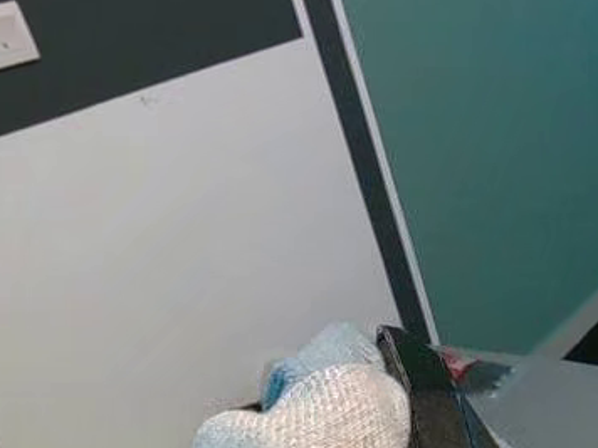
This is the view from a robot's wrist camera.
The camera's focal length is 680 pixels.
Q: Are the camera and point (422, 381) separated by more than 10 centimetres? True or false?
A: false
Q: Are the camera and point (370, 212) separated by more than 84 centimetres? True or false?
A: true
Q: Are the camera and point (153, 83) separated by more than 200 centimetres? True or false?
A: false
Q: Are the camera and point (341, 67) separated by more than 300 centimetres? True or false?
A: false
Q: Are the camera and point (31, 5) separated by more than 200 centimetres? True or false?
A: false
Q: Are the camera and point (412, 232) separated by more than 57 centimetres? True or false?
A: true
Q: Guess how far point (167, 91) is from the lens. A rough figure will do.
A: approximately 109 centimetres
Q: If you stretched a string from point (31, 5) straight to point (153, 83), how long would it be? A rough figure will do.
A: approximately 20 centimetres
